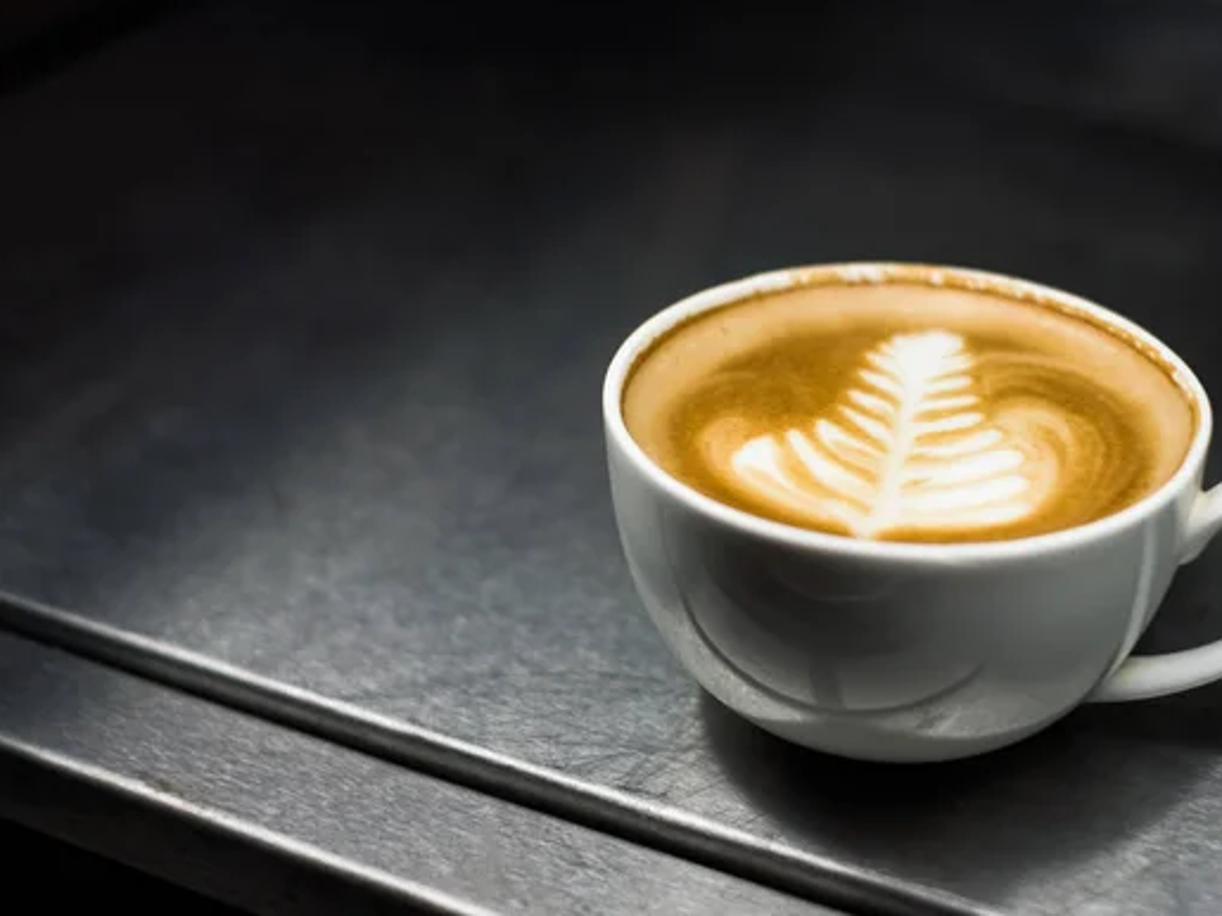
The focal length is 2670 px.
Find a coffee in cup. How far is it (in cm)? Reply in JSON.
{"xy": [912, 411], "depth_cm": 45.0}
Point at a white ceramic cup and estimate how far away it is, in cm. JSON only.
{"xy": [931, 599], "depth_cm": 39.8}
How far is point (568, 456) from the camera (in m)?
0.528
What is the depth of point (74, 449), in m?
0.524
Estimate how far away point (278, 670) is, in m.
0.457
